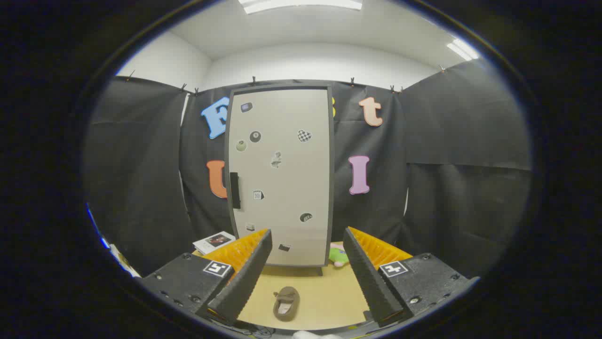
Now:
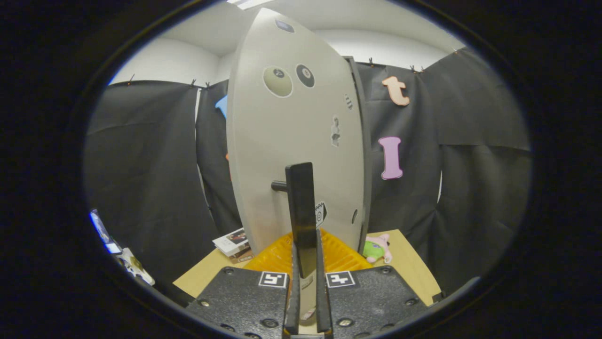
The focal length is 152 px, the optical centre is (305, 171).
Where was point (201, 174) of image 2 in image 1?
[182, 177]
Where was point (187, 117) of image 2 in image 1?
[173, 121]
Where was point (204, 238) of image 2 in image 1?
[184, 240]
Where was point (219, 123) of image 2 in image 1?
[203, 131]
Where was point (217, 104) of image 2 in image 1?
[203, 112]
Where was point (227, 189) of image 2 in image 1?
[205, 193]
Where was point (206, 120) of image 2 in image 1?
[191, 126]
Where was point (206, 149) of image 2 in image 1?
[189, 154]
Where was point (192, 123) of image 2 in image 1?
[177, 127]
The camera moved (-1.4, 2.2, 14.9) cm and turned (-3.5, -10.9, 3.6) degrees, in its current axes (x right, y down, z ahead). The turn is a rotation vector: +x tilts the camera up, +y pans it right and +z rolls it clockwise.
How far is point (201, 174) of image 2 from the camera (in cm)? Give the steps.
Same point in image 1: (182, 177)
Lens distortion: too large to triangulate
Depth by eye: about 95.1 cm
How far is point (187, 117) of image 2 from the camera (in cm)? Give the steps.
Same point in image 1: (173, 121)
Lens distortion: too large to triangulate
Depth by eye: about 81.1 cm
